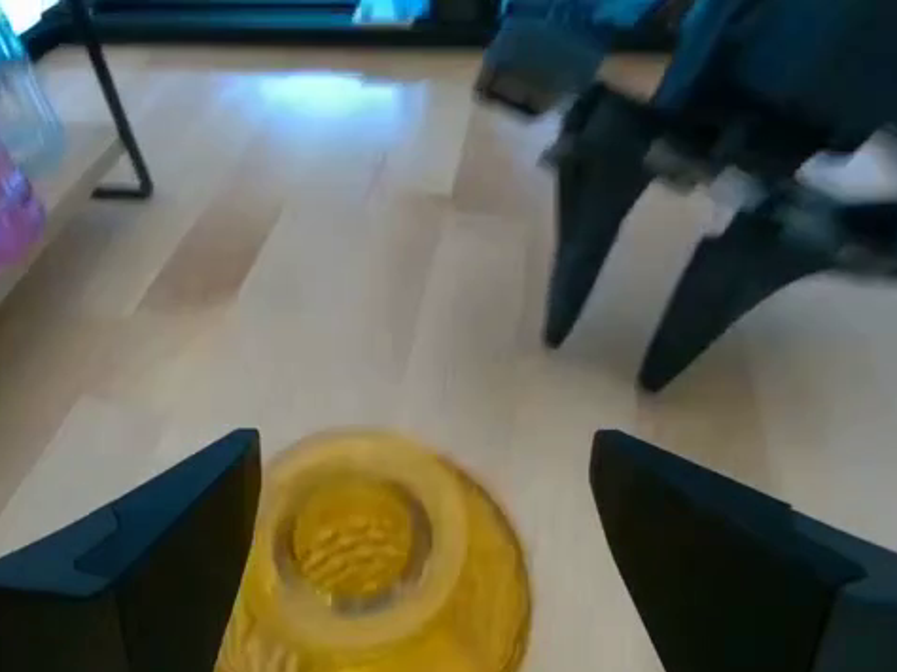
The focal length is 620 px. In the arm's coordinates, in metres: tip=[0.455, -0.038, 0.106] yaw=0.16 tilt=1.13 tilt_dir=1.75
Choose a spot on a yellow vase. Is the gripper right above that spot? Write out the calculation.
Yellow vase: pixel (364, 548)
Where the gripper would land: (421, 660)
Offset right in the image ≈ -0.018 m
Offset up in the image ≈ 0.035 m
Image right, in the arm's axes = (cos(yaw), sin(yaw)) = (cos(0.16), sin(0.16)) = (0.987, 0.159)
Image up, in the arm's axes = (-sin(yaw), cos(yaw)) = (-0.159, 0.987)
Move = offset right × image right + offset up × image up = -0.018 × (0.987, 0.159) + 0.035 × (-0.159, 0.987) = (-0.023, 0.032) m
Target = tip + move = (0.455, -0.038) + (-0.023, 0.032) = (0.432, -0.006) m
Length of the move = √((-0.023)² + 0.032²) = 0.039 m
Lined up (within 0.02 m)? 0.039 ≥ 0.02, so no
